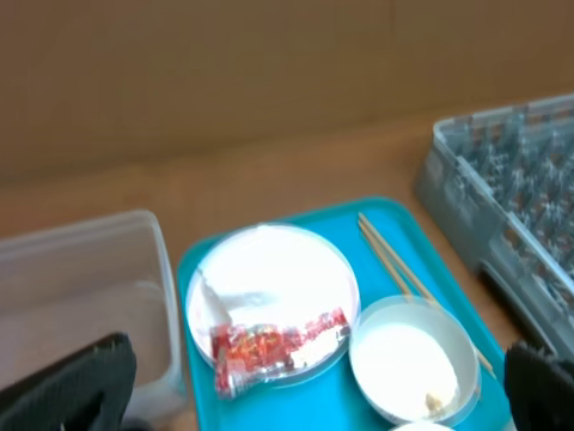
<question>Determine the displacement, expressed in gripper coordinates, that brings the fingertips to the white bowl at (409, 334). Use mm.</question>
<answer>92 right, 217 down, 239 forward</answer>
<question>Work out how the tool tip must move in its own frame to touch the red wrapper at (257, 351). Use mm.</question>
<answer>60 left, 204 down, 203 forward</answer>
